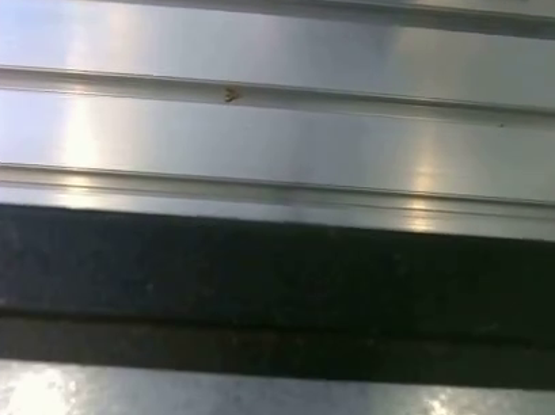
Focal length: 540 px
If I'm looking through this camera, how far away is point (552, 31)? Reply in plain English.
Estimated at 9.8 inches.

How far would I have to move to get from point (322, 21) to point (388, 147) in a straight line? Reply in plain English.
About 2.4 inches.

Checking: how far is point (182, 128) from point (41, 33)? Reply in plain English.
Roughly 2.8 inches.

